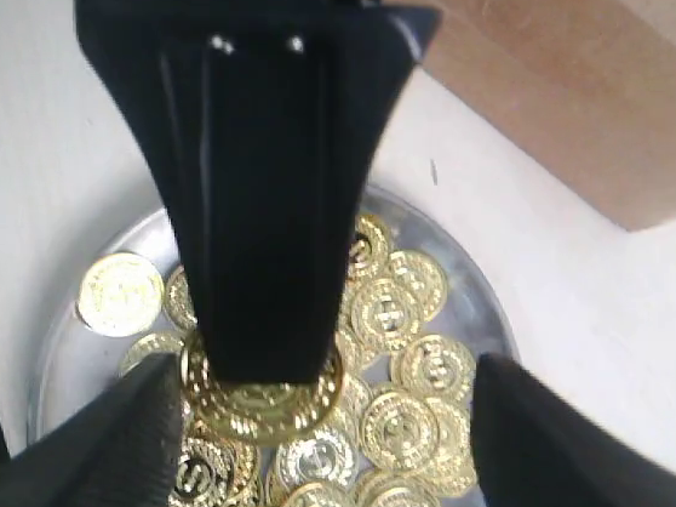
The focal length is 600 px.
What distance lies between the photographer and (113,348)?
247 mm

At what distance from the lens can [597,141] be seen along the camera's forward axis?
0.872 feet

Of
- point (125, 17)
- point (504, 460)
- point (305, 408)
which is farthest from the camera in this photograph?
point (305, 408)

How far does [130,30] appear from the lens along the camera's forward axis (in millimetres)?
77

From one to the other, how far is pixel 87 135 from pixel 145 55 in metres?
0.21

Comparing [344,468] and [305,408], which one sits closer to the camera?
[305,408]

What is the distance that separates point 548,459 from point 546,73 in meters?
0.20

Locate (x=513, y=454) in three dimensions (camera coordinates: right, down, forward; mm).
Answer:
(28, 32, 97)

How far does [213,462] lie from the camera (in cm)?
24.2

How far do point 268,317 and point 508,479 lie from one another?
47 millimetres

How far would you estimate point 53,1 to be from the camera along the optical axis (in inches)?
11.12

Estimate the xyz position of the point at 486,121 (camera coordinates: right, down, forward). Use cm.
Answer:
(7.7, -6.8, 31.1)

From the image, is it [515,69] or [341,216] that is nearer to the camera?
[341,216]

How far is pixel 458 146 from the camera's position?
0.31 meters

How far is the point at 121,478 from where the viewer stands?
0.280 feet

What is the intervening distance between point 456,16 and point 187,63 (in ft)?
0.68

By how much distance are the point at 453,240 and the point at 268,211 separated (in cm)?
20.2

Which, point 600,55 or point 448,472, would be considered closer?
point 600,55

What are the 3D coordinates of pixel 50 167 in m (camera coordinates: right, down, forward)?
(-0.129, -0.038, 0.265)

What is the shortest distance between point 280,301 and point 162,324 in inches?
6.52

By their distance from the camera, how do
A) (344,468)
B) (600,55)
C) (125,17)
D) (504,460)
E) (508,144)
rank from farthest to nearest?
1. (508,144)
2. (344,468)
3. (600,55)
4. (504,460)
5. (125,17)

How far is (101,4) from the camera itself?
0.08 metres

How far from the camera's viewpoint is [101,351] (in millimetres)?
245
